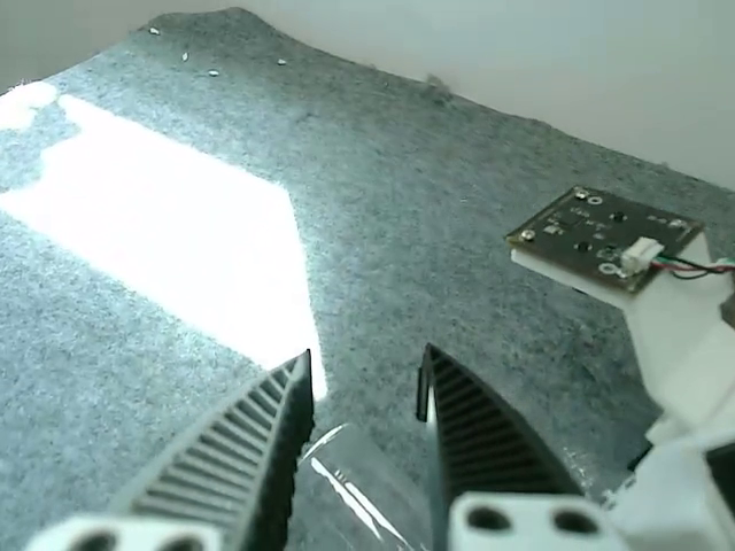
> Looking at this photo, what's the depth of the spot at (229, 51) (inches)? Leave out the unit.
21.2
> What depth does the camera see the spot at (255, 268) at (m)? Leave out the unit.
0.337
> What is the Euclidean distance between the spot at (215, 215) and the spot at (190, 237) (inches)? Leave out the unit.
1.0
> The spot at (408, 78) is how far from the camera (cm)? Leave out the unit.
56.7
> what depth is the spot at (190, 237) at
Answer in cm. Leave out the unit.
35.4
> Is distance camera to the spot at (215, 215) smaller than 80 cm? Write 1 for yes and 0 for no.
1
